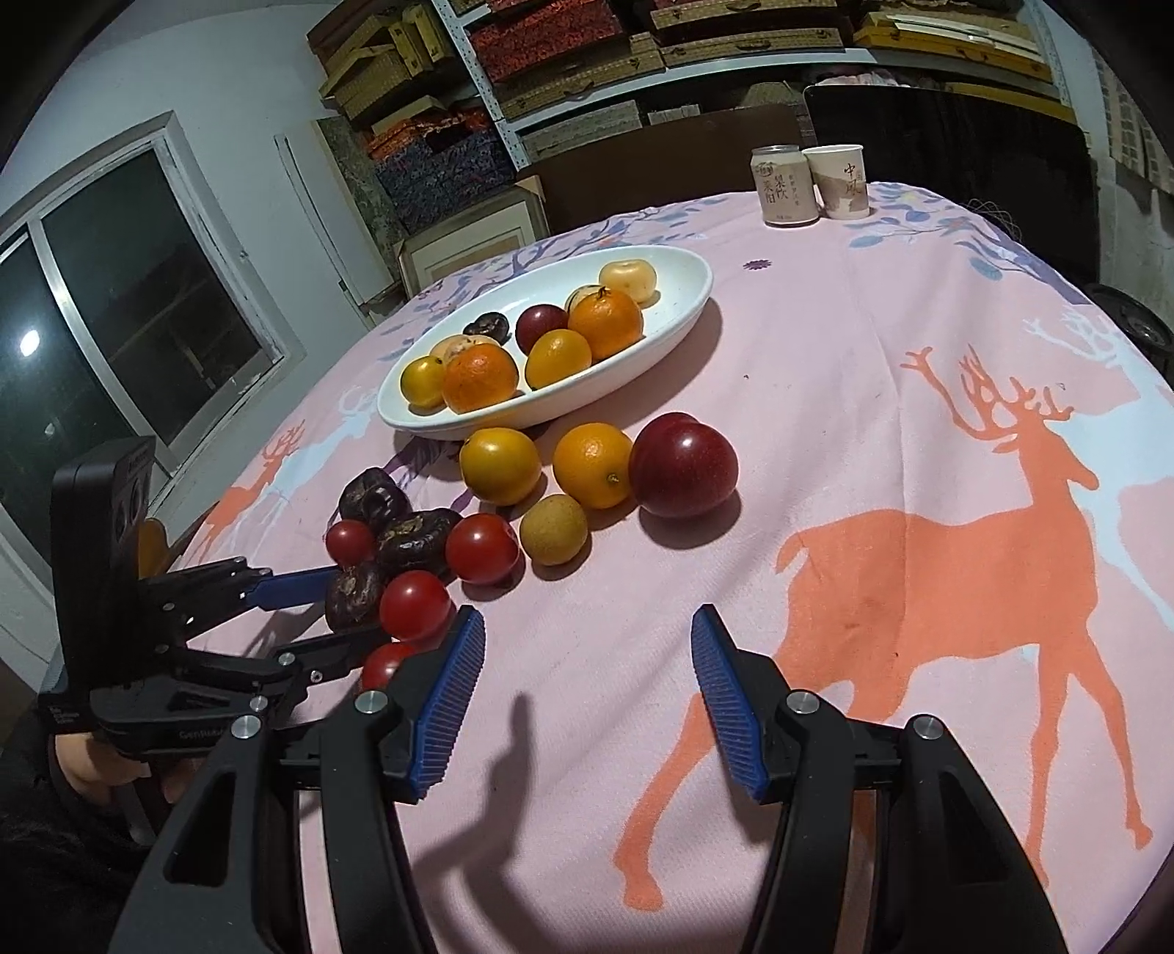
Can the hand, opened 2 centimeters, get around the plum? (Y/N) N
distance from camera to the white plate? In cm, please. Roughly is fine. 22 centimeters
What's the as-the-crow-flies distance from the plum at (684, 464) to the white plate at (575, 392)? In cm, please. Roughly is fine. 9 centimeters
